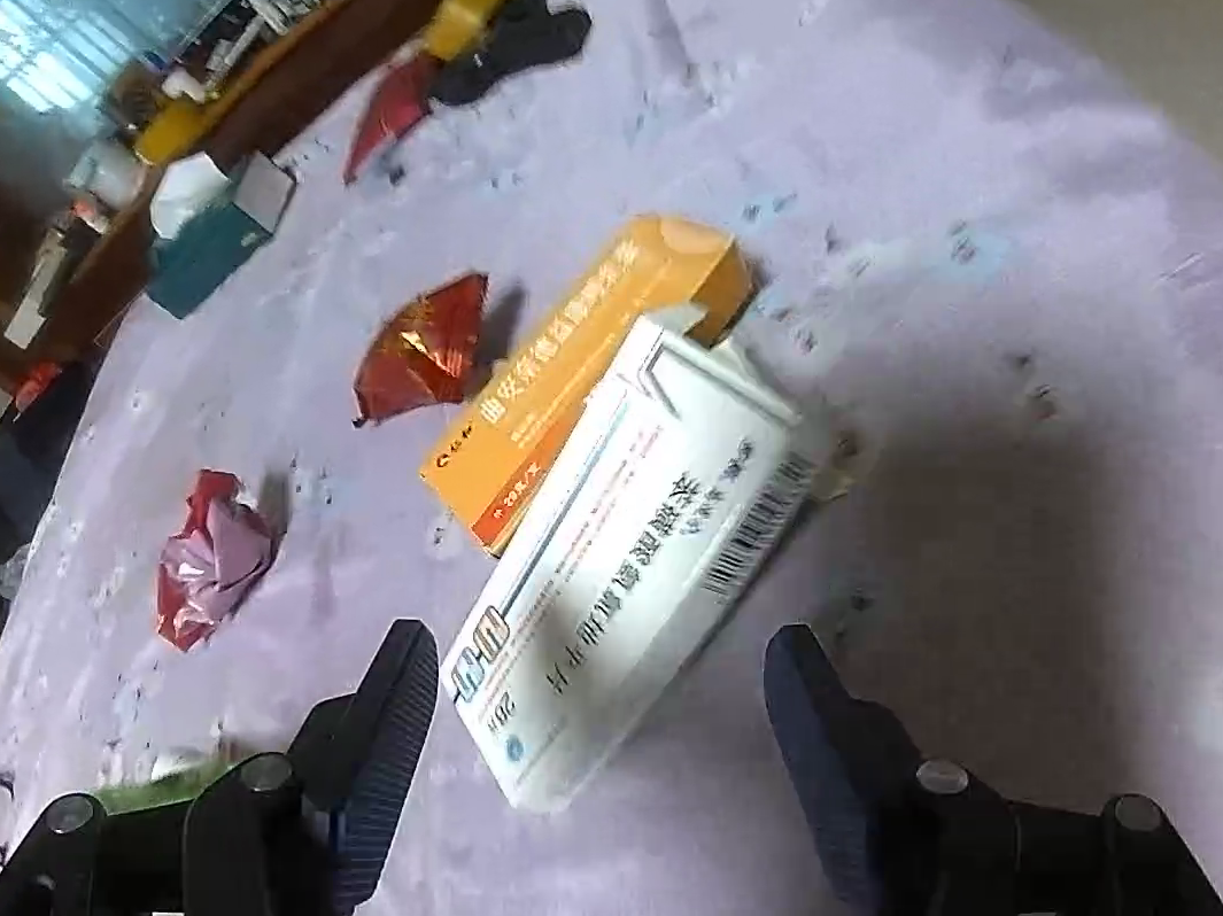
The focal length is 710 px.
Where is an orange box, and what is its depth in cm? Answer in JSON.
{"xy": [496, 453], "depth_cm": 19.1}
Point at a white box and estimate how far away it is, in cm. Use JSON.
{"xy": [681, 474], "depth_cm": 14.7}
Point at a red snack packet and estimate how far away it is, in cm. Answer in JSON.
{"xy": [222, 548], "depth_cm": 25.8}
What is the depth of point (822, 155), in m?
0.213
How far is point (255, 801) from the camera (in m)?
0.070
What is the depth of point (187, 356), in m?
0.500
